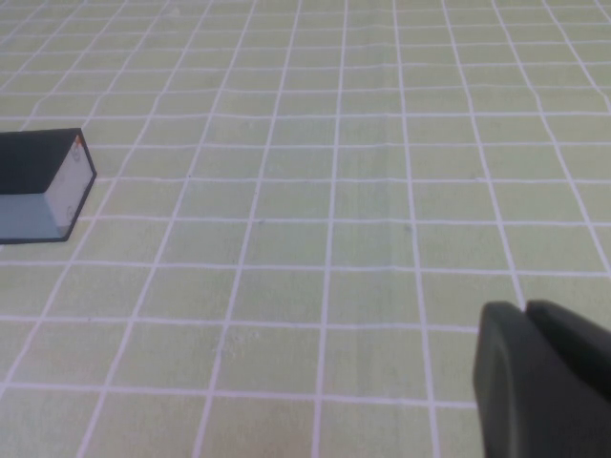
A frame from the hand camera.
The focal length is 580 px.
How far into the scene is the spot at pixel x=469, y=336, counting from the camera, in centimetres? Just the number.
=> 27.6
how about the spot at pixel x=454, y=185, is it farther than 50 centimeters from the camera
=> No.
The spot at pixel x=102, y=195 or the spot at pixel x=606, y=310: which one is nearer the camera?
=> spot at pixel x=606, y=310
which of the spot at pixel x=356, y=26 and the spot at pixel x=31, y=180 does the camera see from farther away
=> spot at pixel x=356, y=26
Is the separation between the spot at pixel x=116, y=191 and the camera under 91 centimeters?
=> Yes.
